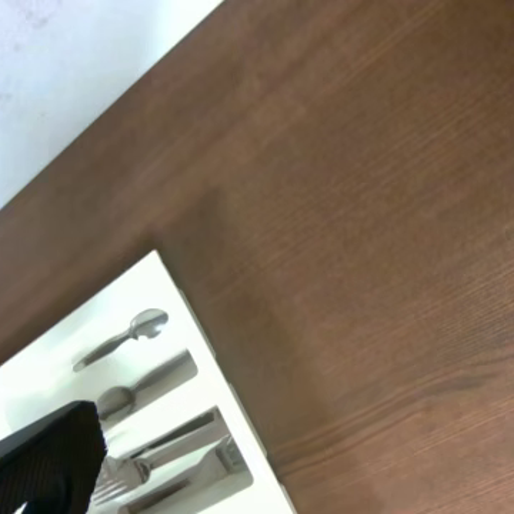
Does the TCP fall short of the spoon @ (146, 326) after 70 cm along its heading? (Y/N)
N

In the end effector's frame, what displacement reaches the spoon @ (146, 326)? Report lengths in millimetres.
The fingertips will meet the spoon @ (146, 326) after a gripper-frame move of 175 mm left, 186 mm down and 320 mm forward.

